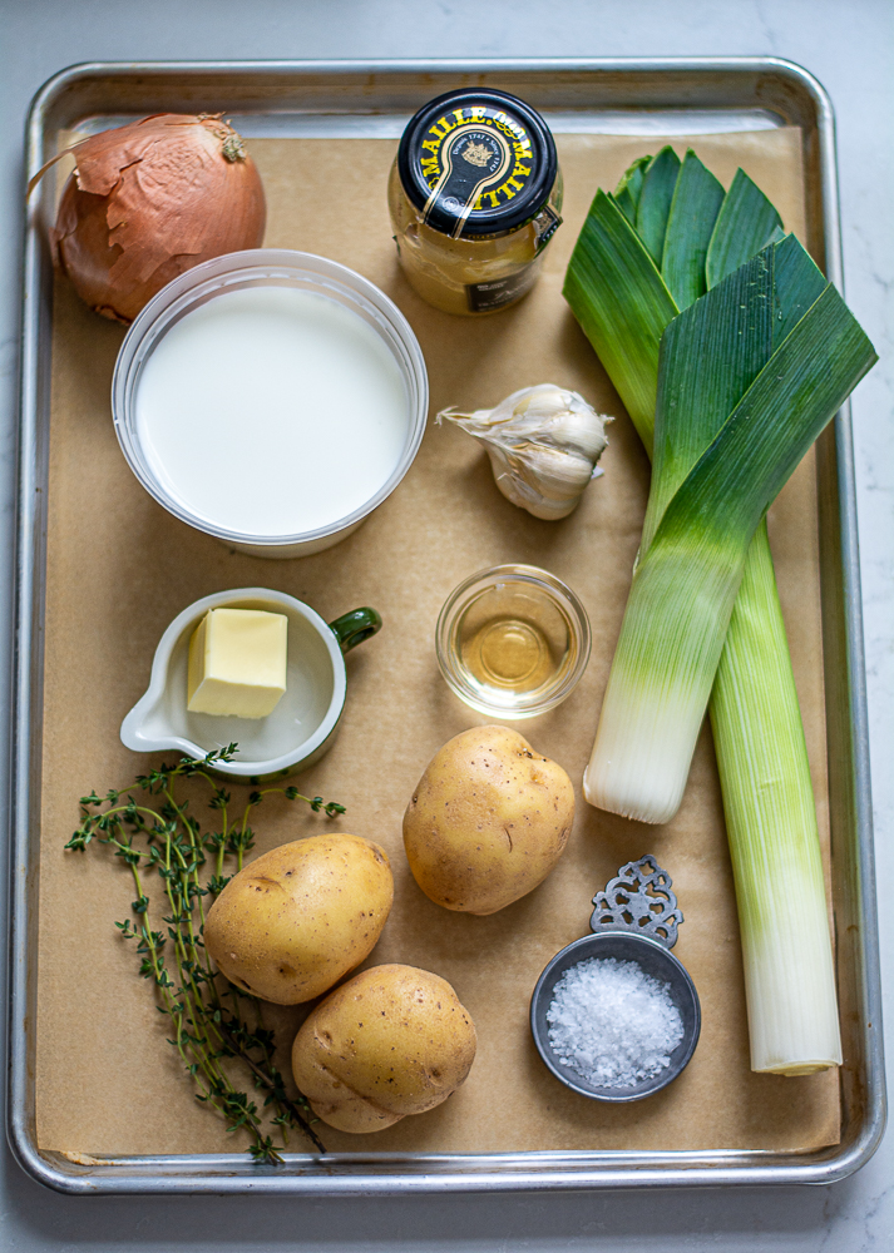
Give an estimate of the distance between the small metal bowl at (636, 947) and the leek at (746, 655). Use cm.
Answer: 12.4 cm
How far does the camera sit from the leek at (746, 655)? Use cm.
Answer: 54.6 cm
From the camera's point of view, is the mustard jar at (474, 201) more than 30 cm away? Write 1 for yes and 0 for no.
Answer: 1
how far away is point (332, 907) from point (74, 397)
Use cm.
Answer: 24.1 cm
Checking: how far is the small metal bowl at (636, 947) from my camera right now? Use cm.
Answer: 54.1 cm
